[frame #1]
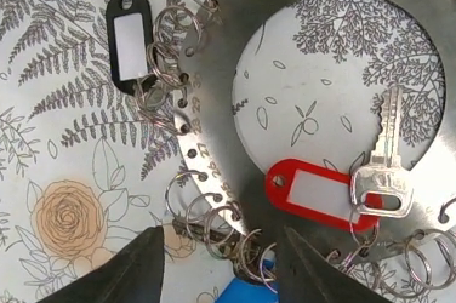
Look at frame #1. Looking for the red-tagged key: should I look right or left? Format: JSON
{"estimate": "right"}

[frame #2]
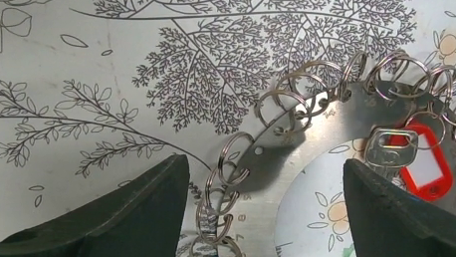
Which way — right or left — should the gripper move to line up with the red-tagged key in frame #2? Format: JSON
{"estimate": "right"}

